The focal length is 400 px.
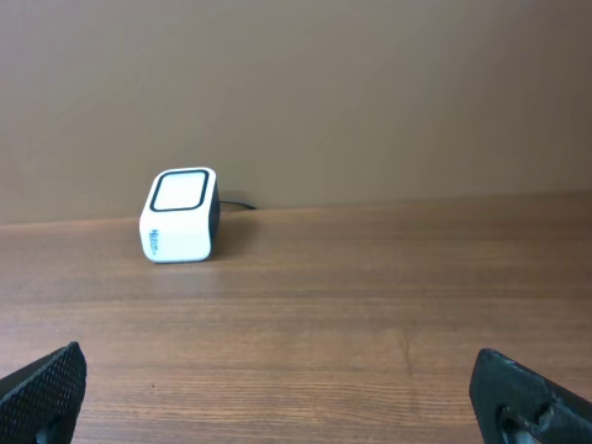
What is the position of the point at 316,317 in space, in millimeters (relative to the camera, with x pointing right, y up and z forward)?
(20, -94, 396)

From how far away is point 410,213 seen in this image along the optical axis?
0.590 m

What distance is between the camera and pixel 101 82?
0.565 meters

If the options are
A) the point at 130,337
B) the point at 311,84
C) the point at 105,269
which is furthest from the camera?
the point at 311,84

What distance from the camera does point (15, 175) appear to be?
63.5 cm

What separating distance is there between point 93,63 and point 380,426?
57.6 cm

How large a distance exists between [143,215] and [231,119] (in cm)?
19.2

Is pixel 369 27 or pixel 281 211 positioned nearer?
pixel 369 27

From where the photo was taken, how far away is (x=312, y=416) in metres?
0.294

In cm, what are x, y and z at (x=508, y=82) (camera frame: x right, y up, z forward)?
(28.7, 19.0, 55.0)

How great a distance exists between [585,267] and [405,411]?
290mm

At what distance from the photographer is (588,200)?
0.589 meters

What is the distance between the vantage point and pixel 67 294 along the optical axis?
0.464 meters

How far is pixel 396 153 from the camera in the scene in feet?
1.969

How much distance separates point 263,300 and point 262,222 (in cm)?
19.3

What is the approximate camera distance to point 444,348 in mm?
348

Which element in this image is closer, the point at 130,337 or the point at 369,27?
the point at 130,337

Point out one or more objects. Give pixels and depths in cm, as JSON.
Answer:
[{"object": "scanner", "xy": [180, 220], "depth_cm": 49.2}]
